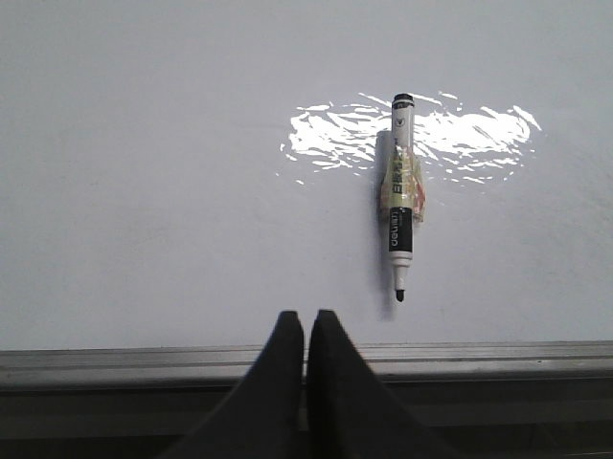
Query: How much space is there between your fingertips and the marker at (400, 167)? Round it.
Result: From the fingertips, the distance to the marker at (400, 167) comes to 21 centimeters.
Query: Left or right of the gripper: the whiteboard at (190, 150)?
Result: To line up with the whiteboard at (190, 150), the gripper must shift left.
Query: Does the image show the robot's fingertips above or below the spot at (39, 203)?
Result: In the image, the robot's fingertips are below the spot at (39, 203).
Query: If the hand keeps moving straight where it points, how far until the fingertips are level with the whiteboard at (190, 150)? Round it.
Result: Looking down the gripper's axis, the fingertips are behind the whiteboard at (190, 150) by 22 centimeters.
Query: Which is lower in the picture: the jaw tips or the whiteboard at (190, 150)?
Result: In the picture, the jaw tips appear lower than the whiteboard at (190, 150).
